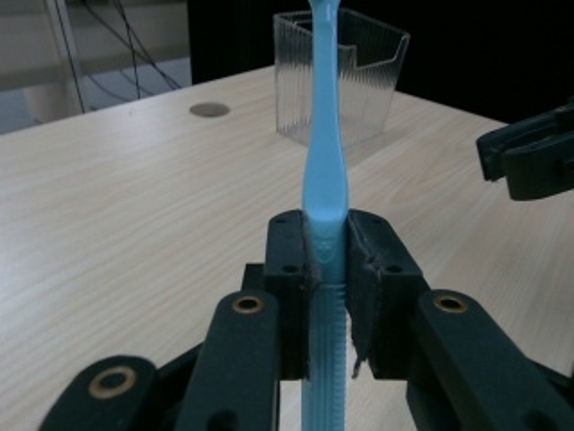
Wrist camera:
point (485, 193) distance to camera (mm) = 356
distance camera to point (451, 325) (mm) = 62
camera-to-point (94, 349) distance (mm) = 201
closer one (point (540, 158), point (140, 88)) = point (540, 158)
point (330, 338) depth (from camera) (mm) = 91
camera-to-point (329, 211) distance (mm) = 86
